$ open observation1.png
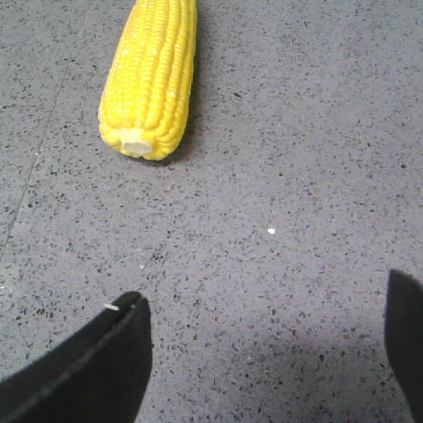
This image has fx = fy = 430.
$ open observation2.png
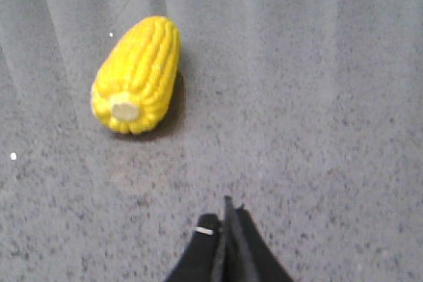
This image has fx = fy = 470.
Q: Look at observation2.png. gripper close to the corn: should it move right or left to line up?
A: left
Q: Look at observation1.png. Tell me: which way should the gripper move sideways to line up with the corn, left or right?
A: left
